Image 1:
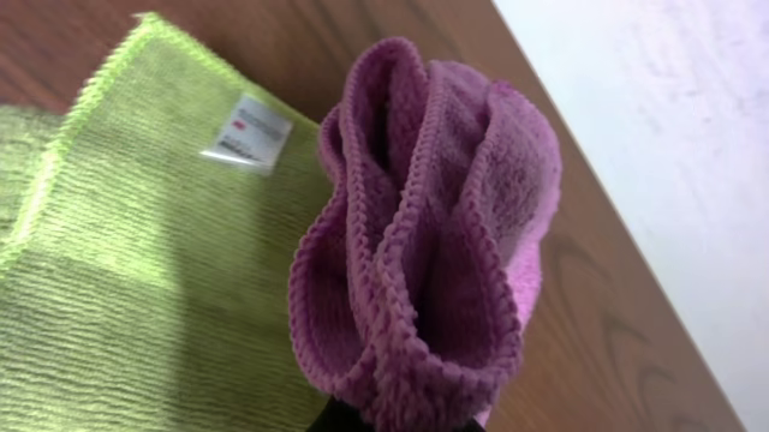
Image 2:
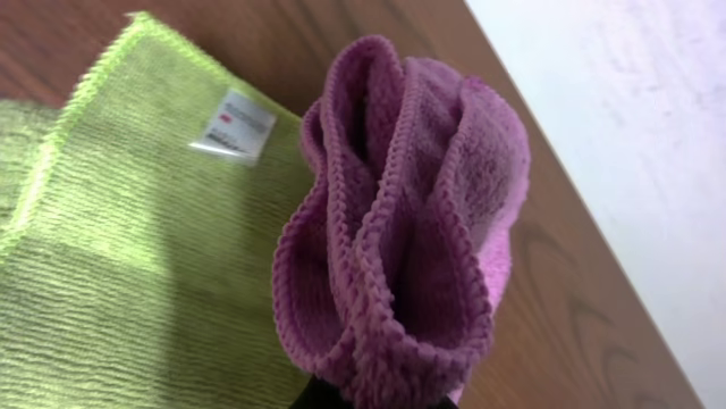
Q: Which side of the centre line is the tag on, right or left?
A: left
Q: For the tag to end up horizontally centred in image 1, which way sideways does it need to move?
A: right
